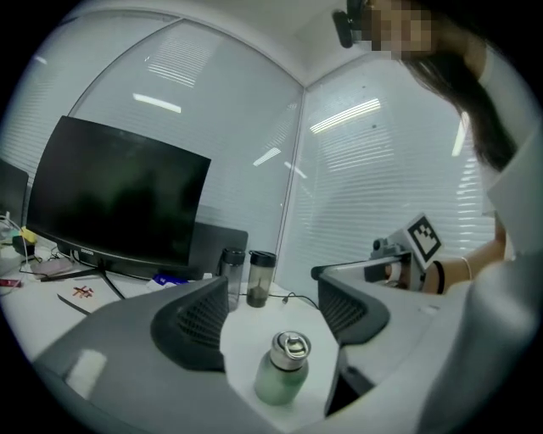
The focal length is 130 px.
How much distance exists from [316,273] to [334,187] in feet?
1.68

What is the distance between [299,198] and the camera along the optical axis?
72.1 cm

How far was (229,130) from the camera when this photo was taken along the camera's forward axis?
21.95 inches

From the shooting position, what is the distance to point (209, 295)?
6.3 cm

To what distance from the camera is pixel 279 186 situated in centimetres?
75.2

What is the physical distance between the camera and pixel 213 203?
0.53m

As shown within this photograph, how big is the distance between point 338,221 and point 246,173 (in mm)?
494

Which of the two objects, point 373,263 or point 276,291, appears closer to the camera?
point 373,263

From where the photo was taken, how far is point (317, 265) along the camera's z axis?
53.9cm

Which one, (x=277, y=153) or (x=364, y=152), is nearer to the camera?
(x=364, y=152)

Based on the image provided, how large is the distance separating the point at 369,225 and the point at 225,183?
624 millimetres

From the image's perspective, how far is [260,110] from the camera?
0.66 m

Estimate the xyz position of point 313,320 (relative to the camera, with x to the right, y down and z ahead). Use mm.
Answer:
(135, 355, 344)

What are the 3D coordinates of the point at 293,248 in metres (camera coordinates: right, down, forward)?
(0.110, 0.187, 0.682)

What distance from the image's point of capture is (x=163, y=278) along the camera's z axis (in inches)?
12.73

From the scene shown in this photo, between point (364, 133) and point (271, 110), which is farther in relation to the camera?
point (271, 110)

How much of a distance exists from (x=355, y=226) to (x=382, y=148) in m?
0.34
